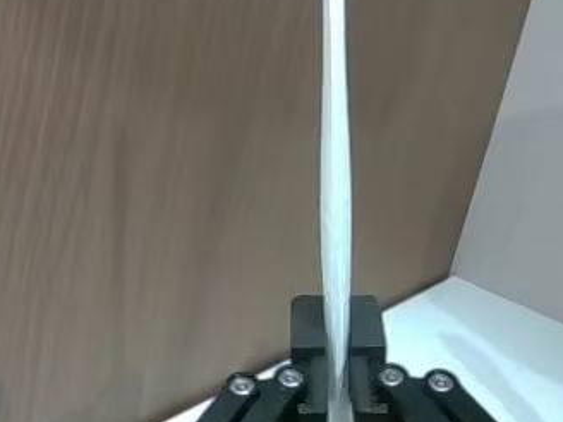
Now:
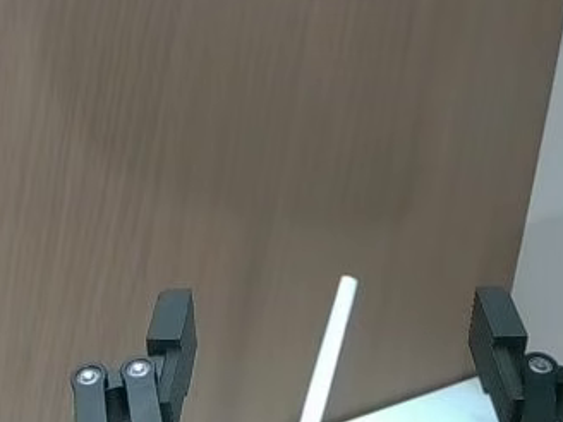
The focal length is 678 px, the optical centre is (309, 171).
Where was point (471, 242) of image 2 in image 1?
[443, 144]
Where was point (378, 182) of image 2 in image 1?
[365, 74]
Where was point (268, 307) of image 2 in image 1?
[235, 228]
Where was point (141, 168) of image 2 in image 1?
[84, 49]
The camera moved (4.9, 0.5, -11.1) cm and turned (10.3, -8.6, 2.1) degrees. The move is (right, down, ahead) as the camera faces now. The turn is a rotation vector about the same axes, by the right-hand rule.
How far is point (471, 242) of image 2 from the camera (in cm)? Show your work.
Same point in image 1: (443, 144)
Lens distortion: small
Corrected for the turn = (443, 144) rotated by (-10.3, 8.6, -2.1) degrees = (556, 261)
Disparity in x = 556 - 471 = 85 px
Pixels from centre = 556 - 309 = 247 px
Depth = (focal length * move right - pixels from centre * move ahead) / disparity = (678 * 4.9 - 247 * (-11.1)) / 85 = (3322.2 - (-2741.7)) / 85 = 6063.9 / 85 = 71.3 cm
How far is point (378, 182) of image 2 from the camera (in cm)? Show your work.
Same point in image 1: (365, 74)
Lens distortion: small
Corrected for the turn = (365, 74) rotated by (-10.3, 8.6, -2.1) degrees = (467, 192)
Disparity in x = 467 - 378 = 89 px
Pixels from centre = 467 - 309 = 158 px
Depth = (focal length * move right - pixels from centre * move ahead) / disparity = (678 * 4.9 - 158 * (-11.1)) / 89 = (3322.2 - (-1753.8)) / 89 = 5076 / 89 = 57.0 cm
